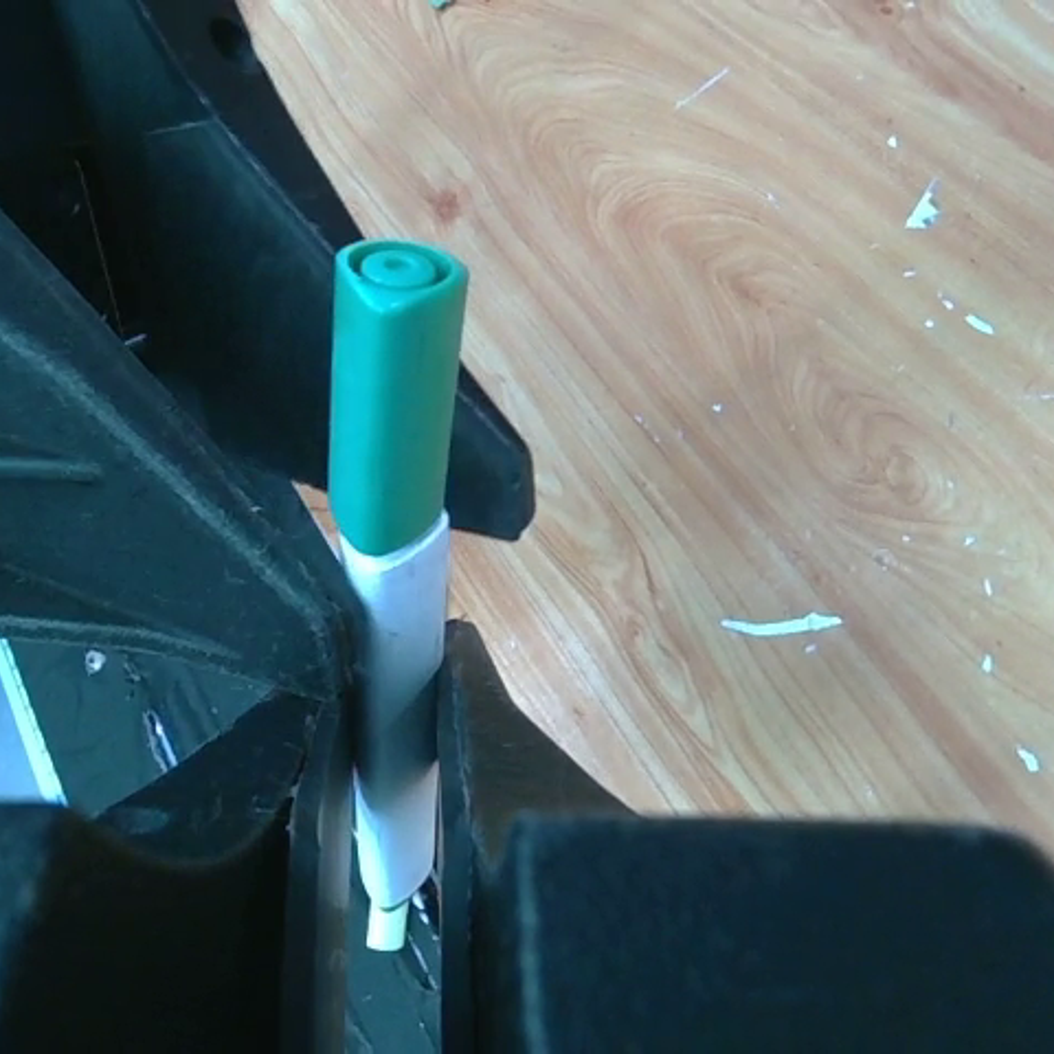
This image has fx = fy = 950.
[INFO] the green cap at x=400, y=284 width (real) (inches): 0.5
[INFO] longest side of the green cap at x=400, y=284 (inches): 1.3
